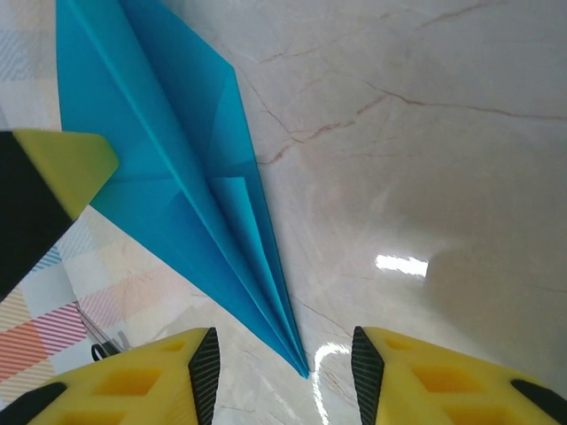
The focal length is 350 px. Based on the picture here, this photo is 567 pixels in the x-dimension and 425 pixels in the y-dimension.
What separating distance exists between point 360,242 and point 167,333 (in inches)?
9.28

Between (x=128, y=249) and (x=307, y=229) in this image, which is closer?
(x=307, y=229)

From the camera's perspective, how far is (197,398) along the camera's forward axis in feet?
0.243

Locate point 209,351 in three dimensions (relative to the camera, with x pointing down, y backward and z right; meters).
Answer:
(0.033, -0.084, -0.017)

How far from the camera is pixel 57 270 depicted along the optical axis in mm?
682

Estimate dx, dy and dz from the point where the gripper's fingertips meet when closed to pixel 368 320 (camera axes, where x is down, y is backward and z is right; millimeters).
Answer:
(1, -23, 28)

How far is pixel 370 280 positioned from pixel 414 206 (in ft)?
0.099

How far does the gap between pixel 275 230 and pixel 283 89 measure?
2.10 inches

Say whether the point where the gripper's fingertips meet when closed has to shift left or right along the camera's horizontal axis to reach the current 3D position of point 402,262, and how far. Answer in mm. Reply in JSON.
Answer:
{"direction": "right", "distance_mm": 33}

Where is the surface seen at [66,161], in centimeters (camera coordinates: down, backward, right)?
(-1.9, -12.7, -7.8)

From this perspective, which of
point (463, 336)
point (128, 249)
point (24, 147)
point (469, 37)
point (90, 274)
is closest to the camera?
point (469, 37)

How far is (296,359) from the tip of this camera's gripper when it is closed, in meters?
0.060

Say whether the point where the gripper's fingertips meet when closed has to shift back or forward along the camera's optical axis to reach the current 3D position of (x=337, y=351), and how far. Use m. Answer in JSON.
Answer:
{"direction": "forward", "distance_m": 0.040}

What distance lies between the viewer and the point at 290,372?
0.162 m

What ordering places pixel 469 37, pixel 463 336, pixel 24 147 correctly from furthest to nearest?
pixel 24 147 → pixel 463 336 → pixel 469 37

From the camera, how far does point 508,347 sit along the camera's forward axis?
0.084m

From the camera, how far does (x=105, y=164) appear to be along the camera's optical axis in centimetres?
14.6

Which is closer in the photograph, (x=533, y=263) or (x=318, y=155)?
(x=533, y=263)

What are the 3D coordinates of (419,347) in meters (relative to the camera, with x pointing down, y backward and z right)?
(0.029, -0.075, 0.030)

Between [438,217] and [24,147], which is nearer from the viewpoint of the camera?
[438,217]

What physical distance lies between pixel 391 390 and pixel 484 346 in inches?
1.61

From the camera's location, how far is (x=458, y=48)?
2.81 inches

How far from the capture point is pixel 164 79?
148 mm

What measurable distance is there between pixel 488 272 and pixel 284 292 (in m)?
0.077

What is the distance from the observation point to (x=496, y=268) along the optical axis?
80 mm

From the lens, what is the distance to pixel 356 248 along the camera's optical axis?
0.109 m
